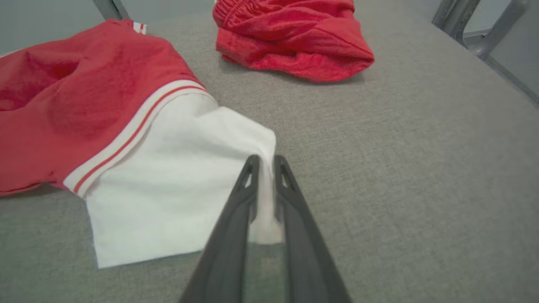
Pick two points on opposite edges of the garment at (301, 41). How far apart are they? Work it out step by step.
Real size ≈ 12.5 cm
Endpoints: (216, 41), (364, 41)
Apparent size = 364 − 216 = 148 px
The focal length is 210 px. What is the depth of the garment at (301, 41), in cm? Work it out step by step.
Depth = focal length × real size ÷ apparent size = 210 × 12.5 ÷ 148 = 17.7 cm
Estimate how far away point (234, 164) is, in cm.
12.2
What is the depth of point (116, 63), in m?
0.146
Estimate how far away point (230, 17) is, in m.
0.170
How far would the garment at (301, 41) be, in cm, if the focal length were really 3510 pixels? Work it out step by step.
Depth = focal length × real size ÷ apparent size = 3510 × 12.5 ÷ 148 = 296.5 cm
